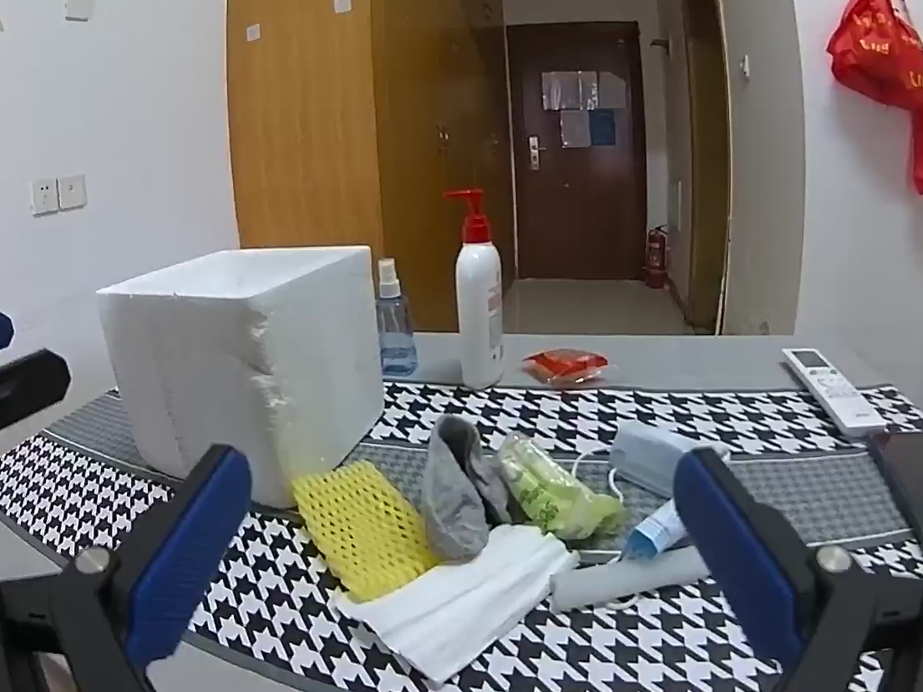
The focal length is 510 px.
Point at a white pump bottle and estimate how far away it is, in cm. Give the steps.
Pixel: (479, 311)
Edge pixels: (470, 188), (487, 386)
Size in the image = √((487 − 470)² + (386 − 188)²) = 199 px
Actual size ≈ 20.0 cm
Depth = focal length × actual size ÷ size in the image = 510 × 20.0 ÷ 199 = 51.3 cm
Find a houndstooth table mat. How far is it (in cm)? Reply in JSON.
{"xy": [545, 653], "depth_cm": 21.0}
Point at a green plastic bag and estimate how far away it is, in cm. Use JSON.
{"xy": [557, 491], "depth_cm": 29.1}
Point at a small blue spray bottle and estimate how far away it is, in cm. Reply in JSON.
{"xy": [396, 323], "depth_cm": 56.5}
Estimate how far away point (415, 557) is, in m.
0.275
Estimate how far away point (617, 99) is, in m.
3.568
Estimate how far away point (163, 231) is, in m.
1.385
